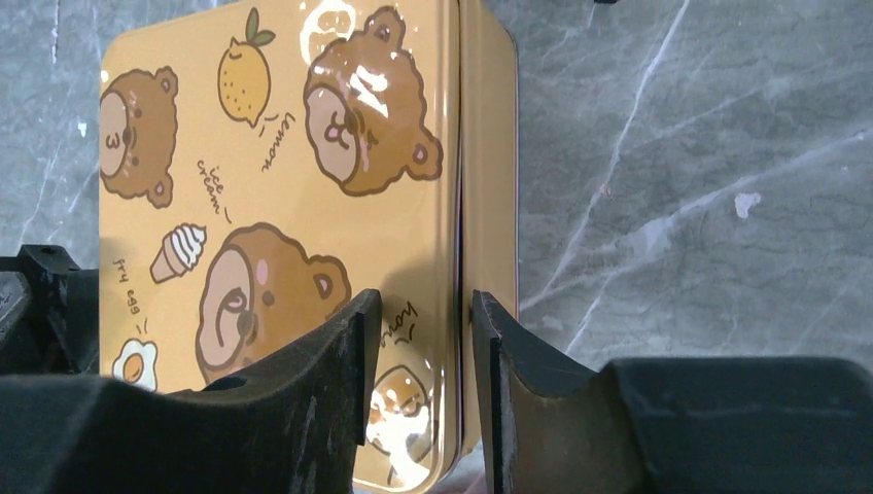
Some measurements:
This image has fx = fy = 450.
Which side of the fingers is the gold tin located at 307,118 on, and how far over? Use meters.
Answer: That's 0.044 meters left.
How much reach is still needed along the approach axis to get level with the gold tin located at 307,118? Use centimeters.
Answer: Estimated 5.7 centimeters.
